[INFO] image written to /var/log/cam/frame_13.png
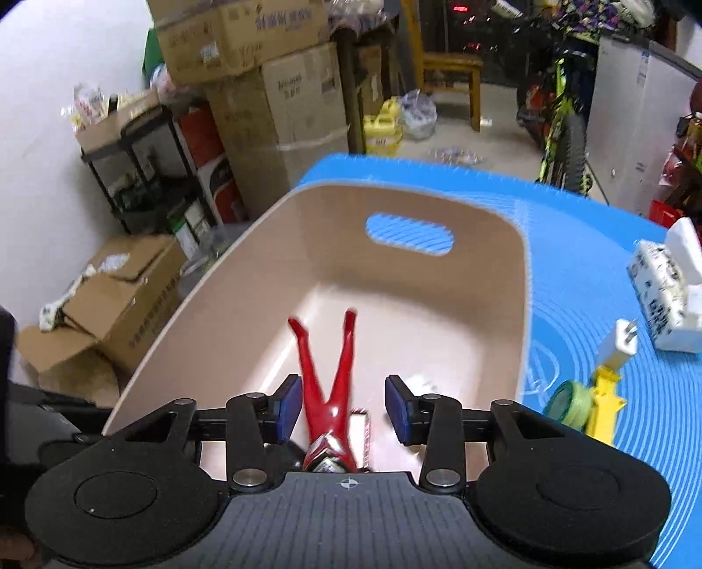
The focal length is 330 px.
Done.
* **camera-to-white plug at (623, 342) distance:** 21.7 cm
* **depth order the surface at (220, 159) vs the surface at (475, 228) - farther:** the surface at (220, 159)
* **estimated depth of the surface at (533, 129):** 142.6 cm
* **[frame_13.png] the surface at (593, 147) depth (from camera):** 124.4 cm
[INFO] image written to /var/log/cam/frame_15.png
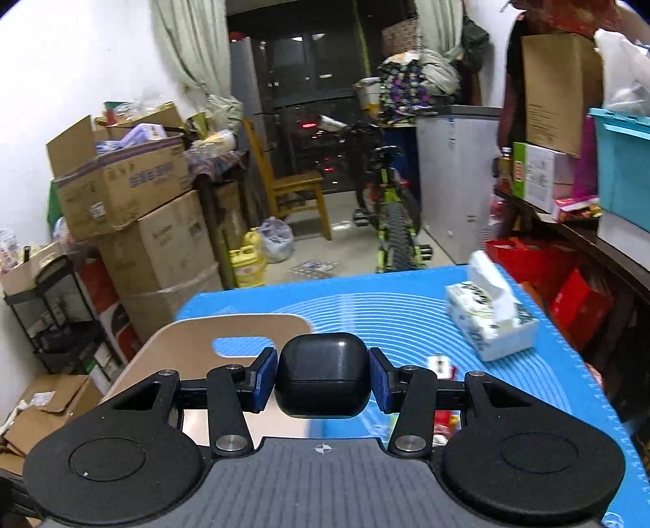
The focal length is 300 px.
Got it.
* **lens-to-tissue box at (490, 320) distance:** 35.8 cm
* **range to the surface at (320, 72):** 259.3 cm
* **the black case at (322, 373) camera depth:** 11.9 cm
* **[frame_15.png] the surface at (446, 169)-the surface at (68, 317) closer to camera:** the surface at (68, 317)
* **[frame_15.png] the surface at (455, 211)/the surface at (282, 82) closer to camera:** the surface at (455, 211)
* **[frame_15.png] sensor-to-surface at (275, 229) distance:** 188.7 cm
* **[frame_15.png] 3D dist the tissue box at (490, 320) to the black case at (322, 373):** 32.5 cm
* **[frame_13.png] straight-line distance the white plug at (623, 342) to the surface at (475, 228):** 17.6 cm
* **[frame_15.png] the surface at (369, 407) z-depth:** 34.1 cm
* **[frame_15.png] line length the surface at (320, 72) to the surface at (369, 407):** 326.4 cm
